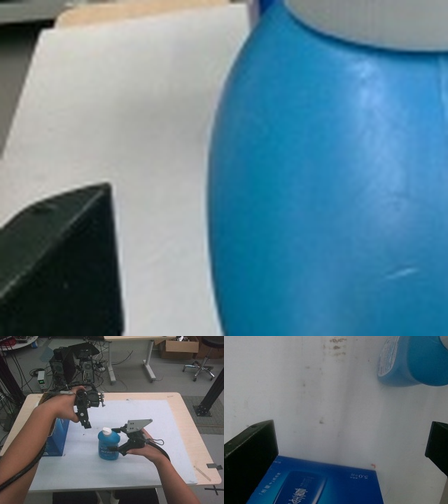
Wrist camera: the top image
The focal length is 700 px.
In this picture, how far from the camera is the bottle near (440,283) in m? I'd say 0.060 m.
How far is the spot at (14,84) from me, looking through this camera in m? 1.865 m.
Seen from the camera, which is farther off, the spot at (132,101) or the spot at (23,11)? Farther: the spot at (23,11)
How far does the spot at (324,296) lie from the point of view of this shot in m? Looks like 0.063 m.
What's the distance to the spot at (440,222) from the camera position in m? Close to 0.061 m.
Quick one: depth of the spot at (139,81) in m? About 0.443 m.
